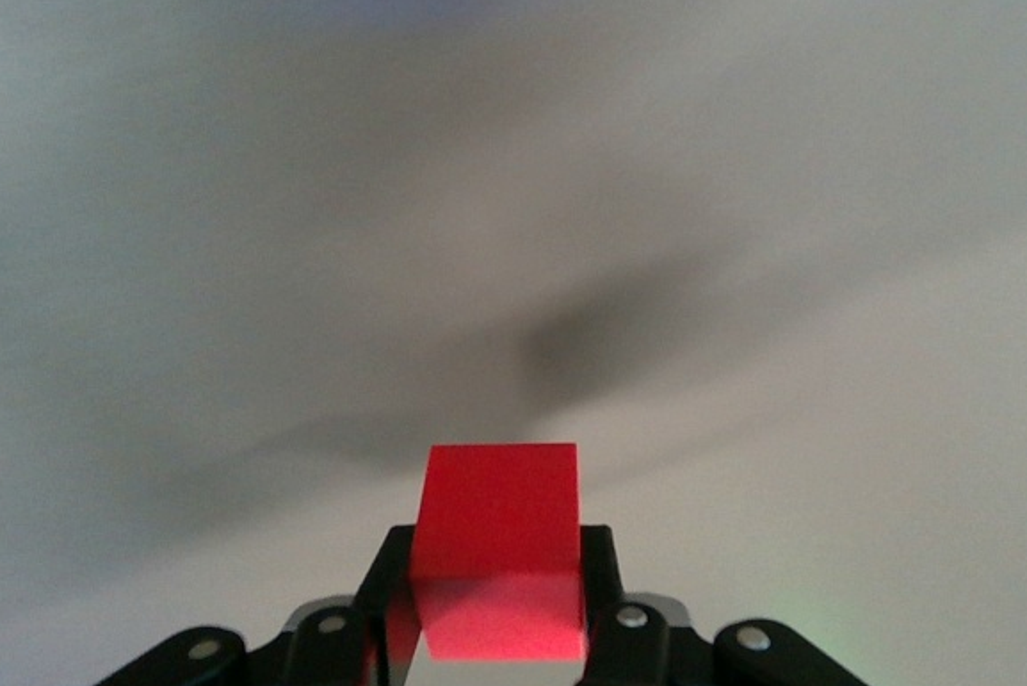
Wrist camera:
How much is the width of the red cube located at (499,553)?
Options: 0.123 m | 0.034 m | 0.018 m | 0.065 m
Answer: 0.034 m
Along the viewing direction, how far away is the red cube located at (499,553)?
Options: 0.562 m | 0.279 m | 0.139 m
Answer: 0.139 m
